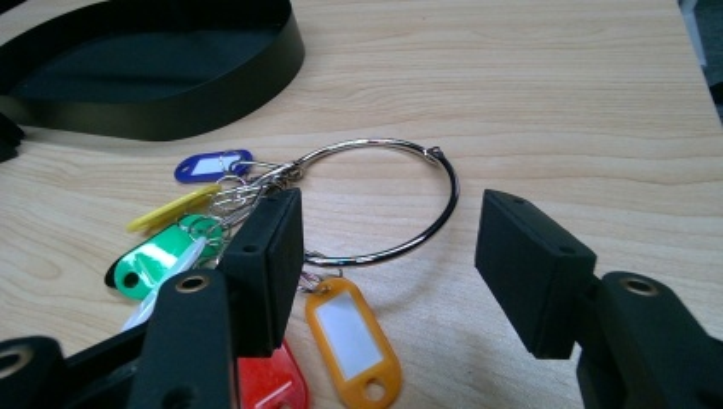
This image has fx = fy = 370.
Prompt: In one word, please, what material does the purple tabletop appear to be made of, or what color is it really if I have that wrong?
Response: Beige

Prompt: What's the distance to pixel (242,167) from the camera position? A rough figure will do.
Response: It's roughly 194 mm from the lens.

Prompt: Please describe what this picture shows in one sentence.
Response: Two black gripper fingers reach toward a large metal ring holding colorful plastic tags on a light wood-grain table, with a dark tray-like container behind it.

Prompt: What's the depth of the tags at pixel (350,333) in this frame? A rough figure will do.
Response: 127 mm from the camera.

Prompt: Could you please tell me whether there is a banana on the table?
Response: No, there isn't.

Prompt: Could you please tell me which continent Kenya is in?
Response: Africa

